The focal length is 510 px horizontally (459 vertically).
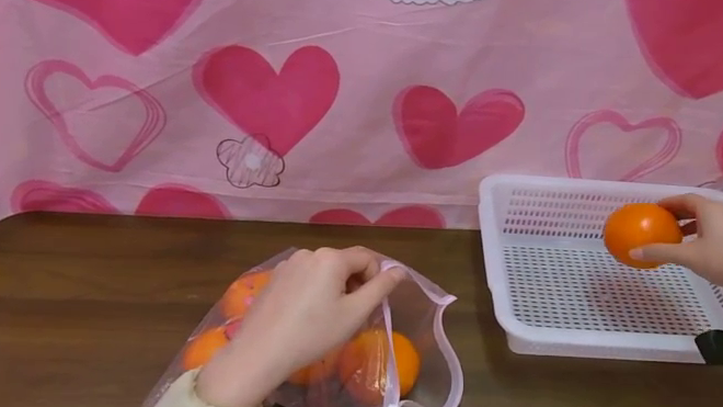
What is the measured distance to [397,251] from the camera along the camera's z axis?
701mm

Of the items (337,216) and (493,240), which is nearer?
(493,240)

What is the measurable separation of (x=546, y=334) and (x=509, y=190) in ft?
0.799

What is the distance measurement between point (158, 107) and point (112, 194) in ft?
0.587

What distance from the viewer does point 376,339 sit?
0.419 m

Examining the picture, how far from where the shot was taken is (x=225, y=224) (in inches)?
29.24

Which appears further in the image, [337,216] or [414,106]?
[337,216]

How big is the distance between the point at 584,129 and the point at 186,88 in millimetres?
463

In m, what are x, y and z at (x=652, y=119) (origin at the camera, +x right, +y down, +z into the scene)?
(0.350, -0.112, 0.577)

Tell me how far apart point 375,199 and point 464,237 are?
142mm

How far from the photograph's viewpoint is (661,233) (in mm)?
487

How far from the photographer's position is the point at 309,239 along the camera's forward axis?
73.9 centimetres

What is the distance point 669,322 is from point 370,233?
41.3 cm

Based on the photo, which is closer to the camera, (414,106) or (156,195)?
(414,106)

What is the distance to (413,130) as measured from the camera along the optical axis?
1.946ft

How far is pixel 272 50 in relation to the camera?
21.81 inches

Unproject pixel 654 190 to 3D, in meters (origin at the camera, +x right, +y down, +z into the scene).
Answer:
(0.393, -0.020, 0.644)

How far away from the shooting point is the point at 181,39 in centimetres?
52.5

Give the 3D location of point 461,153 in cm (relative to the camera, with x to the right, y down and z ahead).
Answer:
(12.5, -6.8, 61.9)

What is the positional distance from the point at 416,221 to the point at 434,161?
119 millimetres

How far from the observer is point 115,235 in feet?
2.271
